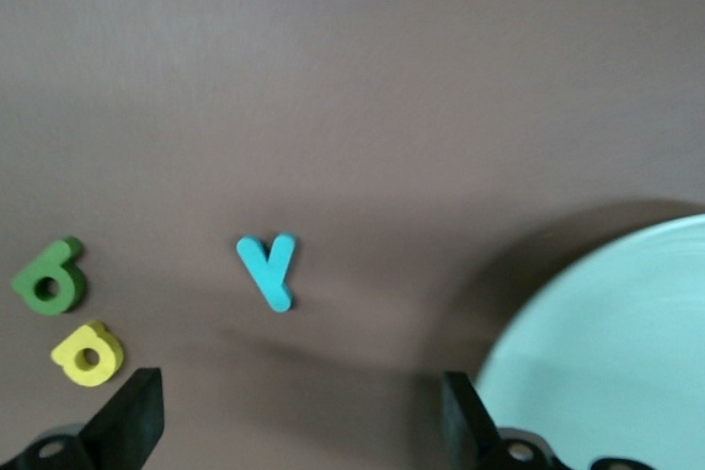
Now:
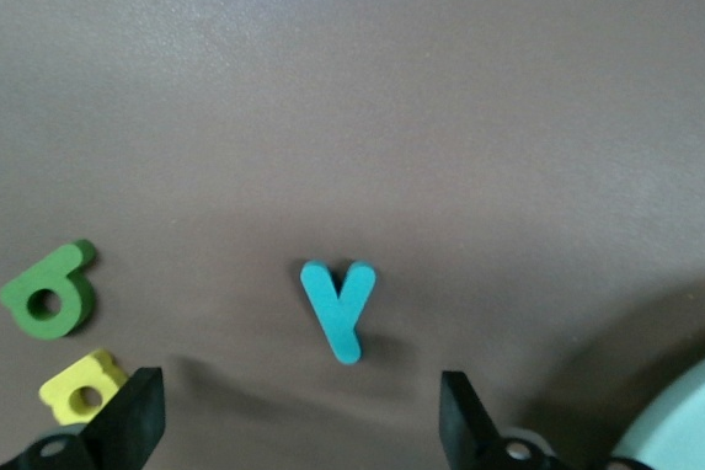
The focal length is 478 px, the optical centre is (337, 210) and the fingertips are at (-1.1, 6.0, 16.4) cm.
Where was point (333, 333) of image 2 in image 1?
[267, 290]
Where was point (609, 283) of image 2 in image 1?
[482, 233]
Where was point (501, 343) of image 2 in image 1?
[401, 287]
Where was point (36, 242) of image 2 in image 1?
[34, 242]
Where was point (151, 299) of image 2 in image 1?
[128, 278]
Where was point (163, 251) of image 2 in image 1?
[132, 240]
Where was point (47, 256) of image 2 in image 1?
[44, 251]
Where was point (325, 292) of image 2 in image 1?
[257, 259]
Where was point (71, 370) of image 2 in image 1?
[73, 337]
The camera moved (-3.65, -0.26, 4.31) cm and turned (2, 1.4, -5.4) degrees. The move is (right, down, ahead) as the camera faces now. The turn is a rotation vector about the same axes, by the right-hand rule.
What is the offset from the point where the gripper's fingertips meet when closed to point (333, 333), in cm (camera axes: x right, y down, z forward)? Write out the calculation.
Same point in image 1: (267, 290)
Lens distortion: small
With the camera's turn undone = (267, 290) rotated by (-2, -1.4, 5.4) degrees = (246, 300)
Shift in x = 246 - 333 = -87 px
Pixels from centre = 246 - 337 = -91 px
Depth = (focal length * move right - pixels from centre * move ahead) / shift = (478 * (-3.65) - (-91) * 4.31) / (-87) = (-1744.7 - (-392.21)) / (-87) = -1352.49 / (-87) = 15.5 cm
Right of the camera = (x - centre x) * depth / focal length = (333 - 337) * 15.5 / 478 = -0.1 cm
Down from the camera = (y - centre y) * depth / focal length = (333 - 210) * 15.5 / 478 = 4.0 cm
From the fingertips = (right, down, depth) - fingertips = (-0.1, 4.0, 15.5) - (-1.1, 6.0, 16.4) = (1.0, -2.0, -0.9) cm
Between the fingers? no
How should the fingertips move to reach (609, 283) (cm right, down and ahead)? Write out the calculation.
Same point in image 1: (482, 233)
Lens distortion: small
With the camera's turn undone = (482, 233) rotated by (-2, -1.4, 5.4) degrees = (466, 262)
Shift in x = 466 - 609 = -143 px
Pixels from centre = 466 - 337 = 129 px
Depth = (focal length * move right - pixels from centre * move ahead) / shift = (478 * (-3.65) - 129 * 4.31) / (-143) = (-1744.7 - 555.99) / (-143) = -2300.69 / (-143) = 16.1 cm
Right of the camera = (x - centre x) * depth / focal length = (609 - 337) * 16.1 / 478 = 9.2 cm
Down from the camera = (y - centre y) * depth / focal length = (283 - 210) * 16.1 / 478 = 2.5 cm
From the fingertips = (right, down, depth) - fingertips = (9.2, 2.5, 16.1) - (-1.1, 6.0, 16.4) = (10.3, -3.5, -0.3) cm
Between the fingers? no
